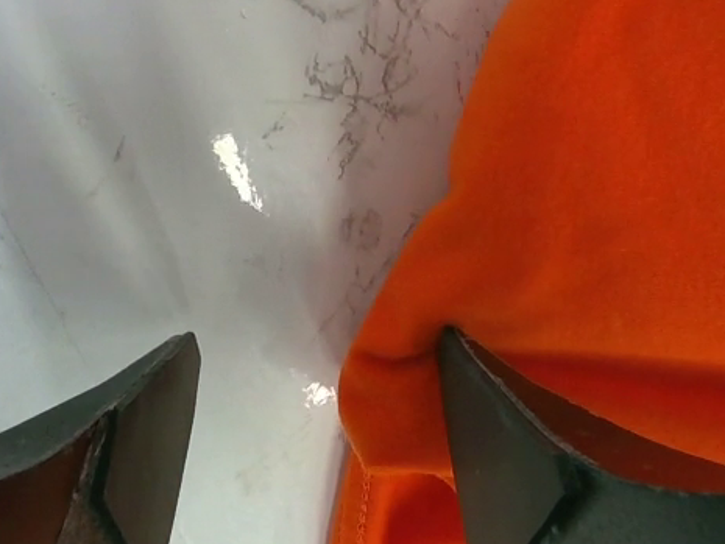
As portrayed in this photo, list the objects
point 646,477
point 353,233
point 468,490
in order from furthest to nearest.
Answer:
1. point 353,233
2. point 468,490
3. point 646,477

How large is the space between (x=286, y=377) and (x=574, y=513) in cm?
11.2

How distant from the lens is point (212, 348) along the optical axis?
161 millimetres

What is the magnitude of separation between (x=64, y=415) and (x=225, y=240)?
0.073 meters

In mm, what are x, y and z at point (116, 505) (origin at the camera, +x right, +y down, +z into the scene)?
(-36, 34, 87)

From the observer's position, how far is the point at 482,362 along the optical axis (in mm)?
118

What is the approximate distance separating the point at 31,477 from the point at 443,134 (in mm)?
140

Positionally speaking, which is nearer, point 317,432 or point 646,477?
point 646,477

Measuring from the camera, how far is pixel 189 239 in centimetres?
15.1

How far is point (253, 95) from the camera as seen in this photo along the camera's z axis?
0.149 metres

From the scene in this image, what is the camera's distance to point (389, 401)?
0.512 feet

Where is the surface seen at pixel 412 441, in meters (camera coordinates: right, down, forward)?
(0.012, 0.043, 0.155)

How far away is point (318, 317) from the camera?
17.3 centimetres

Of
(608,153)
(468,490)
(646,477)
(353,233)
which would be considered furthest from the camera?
(353,233)

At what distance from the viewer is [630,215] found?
14.5 centimetres

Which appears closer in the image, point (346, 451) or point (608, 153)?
point (608, 153)

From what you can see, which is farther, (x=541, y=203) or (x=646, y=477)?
(x=541, y=203)

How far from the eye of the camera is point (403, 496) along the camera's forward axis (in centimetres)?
18.2

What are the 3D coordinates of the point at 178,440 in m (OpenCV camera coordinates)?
(-0.039, 0.035, 0.125)

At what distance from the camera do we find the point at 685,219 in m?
0.144

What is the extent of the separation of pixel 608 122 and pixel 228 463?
13.3cm

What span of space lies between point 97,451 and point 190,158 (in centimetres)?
8.4

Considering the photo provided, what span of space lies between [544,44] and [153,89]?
0.298 ft
